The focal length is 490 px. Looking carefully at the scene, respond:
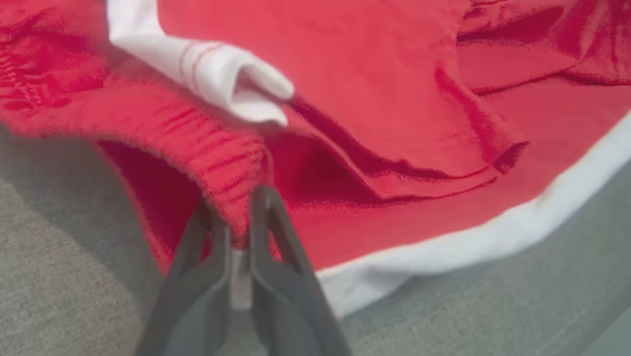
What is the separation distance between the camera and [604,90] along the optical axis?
27.2 centimetres

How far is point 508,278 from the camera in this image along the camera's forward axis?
226 millimetres

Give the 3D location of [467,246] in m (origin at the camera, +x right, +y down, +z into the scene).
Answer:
(0.047, 0.021, 0.160)

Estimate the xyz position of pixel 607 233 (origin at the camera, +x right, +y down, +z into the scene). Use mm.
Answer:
(149, 28, 271)

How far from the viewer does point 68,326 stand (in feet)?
0.456

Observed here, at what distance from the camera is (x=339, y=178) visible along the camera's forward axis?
183mm

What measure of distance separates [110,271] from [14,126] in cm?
5.4

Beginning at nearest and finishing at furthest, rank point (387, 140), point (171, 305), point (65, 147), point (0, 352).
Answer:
point (171, 305) → point (0, 352) → point (65, 147) → point (387, 140)

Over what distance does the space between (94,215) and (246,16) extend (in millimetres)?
102

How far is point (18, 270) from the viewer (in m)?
0.138

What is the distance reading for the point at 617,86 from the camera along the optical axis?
276mm

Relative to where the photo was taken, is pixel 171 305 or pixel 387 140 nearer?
pixel 171 305

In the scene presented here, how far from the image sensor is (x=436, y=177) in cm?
19.6

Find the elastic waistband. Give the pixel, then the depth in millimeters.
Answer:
(12,73), 138 millimeters

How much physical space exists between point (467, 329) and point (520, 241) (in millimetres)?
57

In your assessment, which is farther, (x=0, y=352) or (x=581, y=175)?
(x=581, y=175)

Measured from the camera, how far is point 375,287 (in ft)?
0.497

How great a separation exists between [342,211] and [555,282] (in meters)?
0.125
